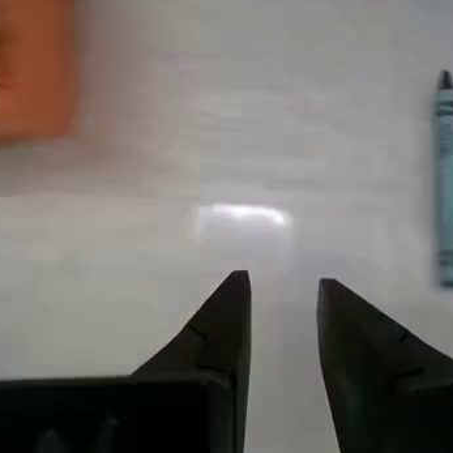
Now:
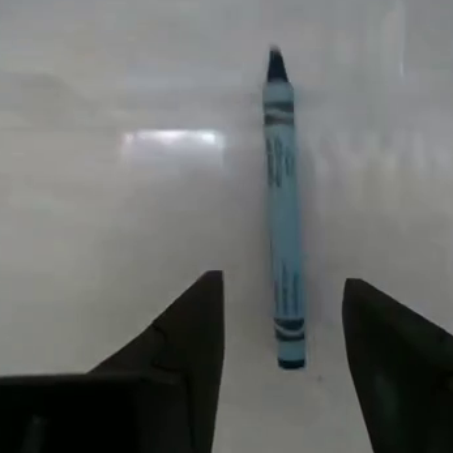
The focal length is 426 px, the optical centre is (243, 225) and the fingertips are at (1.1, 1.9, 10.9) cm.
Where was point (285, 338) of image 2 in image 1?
[451, 264]
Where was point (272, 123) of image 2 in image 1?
[444, 115]
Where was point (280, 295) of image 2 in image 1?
[446, 232]
